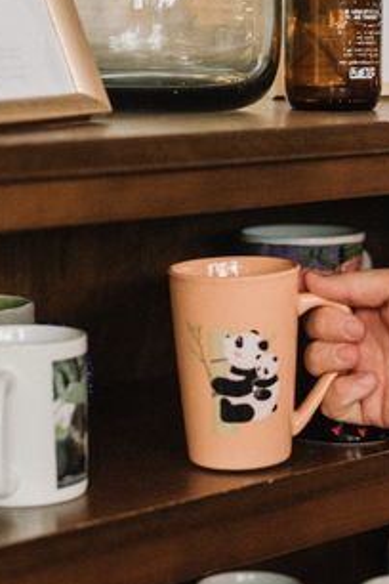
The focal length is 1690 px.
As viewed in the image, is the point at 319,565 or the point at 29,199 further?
the point at 319,565

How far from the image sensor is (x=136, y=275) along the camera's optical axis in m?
1.53

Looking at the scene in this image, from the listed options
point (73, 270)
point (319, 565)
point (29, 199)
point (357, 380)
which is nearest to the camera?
point (29, 199)

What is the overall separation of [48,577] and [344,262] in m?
0.43

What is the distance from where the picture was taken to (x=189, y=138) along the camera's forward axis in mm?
1078

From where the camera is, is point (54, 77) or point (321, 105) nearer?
point (54, 77)

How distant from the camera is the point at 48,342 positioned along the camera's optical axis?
111 cm

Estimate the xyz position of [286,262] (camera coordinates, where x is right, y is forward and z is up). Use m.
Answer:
(0.07, 1.24, 0.02)

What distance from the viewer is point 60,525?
3.45 feet

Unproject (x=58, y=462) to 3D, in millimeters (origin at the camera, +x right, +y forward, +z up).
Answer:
(-88, 1099, -110)

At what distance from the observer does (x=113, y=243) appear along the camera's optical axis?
59.5 inches

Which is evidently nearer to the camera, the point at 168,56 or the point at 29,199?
the point at 29,199

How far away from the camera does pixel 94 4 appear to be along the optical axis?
4.13 ft

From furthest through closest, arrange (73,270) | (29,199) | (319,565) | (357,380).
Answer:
(319,565), (73,270), (357,380), (29,199)

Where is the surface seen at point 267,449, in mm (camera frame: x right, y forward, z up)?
(52, 1186, -110)

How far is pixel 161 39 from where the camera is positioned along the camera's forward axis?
1265 millimetres

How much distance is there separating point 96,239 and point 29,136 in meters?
0.47

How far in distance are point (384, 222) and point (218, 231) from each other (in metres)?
0.26

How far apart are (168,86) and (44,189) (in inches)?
10.5

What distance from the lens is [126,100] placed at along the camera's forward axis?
1258 mm

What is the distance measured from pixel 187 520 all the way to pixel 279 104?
0.45 meters

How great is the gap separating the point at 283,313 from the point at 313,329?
112mm

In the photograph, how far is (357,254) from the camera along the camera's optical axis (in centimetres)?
138
